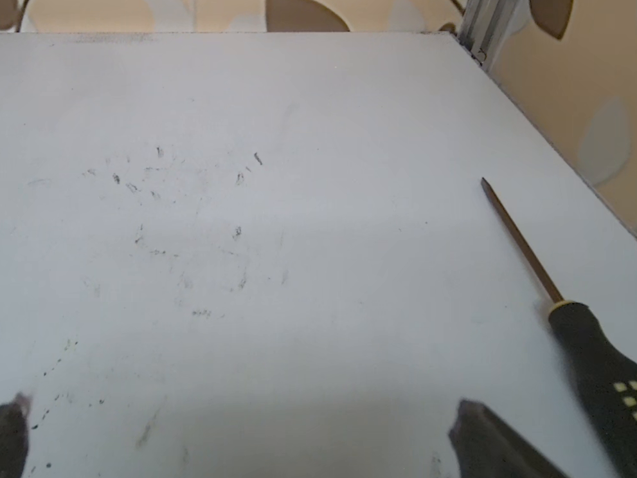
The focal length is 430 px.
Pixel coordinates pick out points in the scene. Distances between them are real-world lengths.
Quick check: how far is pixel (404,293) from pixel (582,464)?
9.1cm
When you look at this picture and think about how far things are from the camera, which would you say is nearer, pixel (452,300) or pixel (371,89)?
pixel (452,300)
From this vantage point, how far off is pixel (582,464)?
20.9cm
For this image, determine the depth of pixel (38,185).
25.2cm
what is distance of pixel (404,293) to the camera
24.8cm
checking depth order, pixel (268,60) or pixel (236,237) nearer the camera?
pixel (236,237)
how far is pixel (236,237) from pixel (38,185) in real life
13.7cm
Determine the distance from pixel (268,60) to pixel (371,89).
10.0cm
